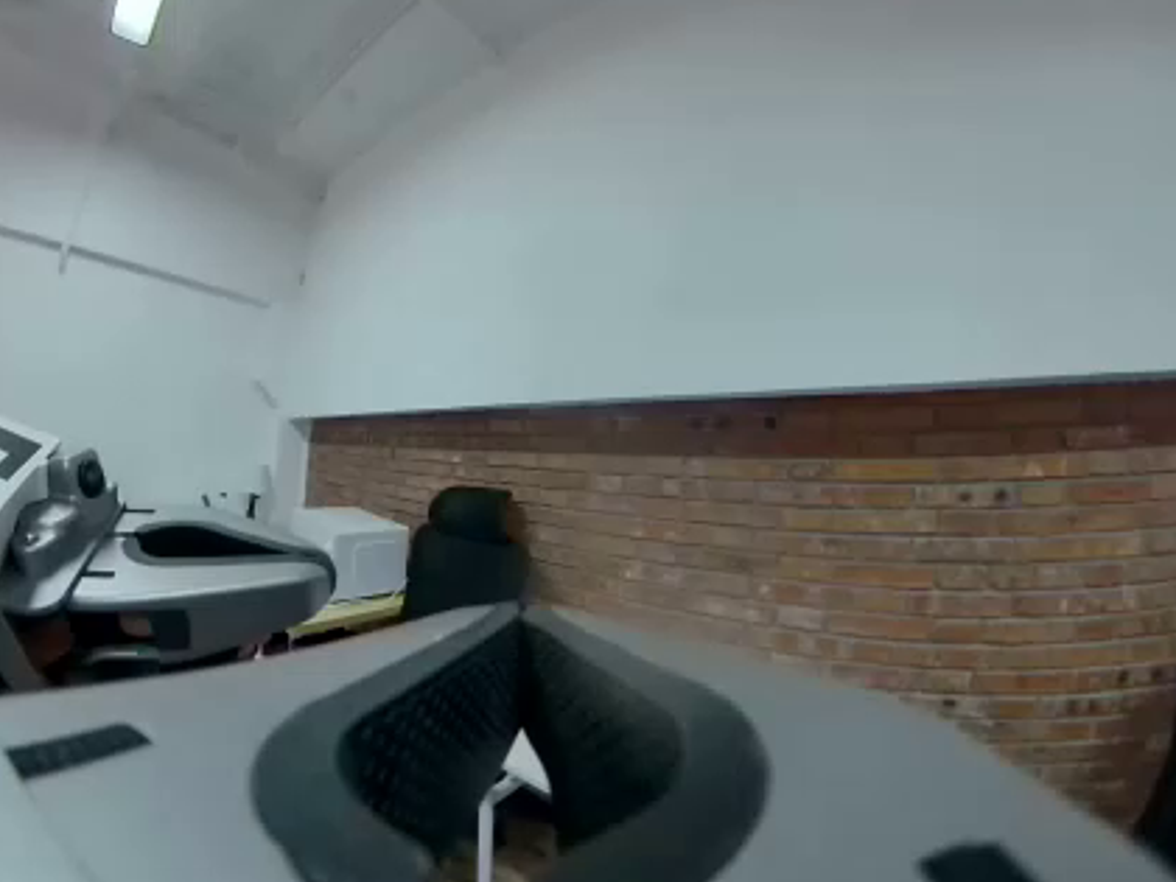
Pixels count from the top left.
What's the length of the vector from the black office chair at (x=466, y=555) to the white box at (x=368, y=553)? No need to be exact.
339 mm
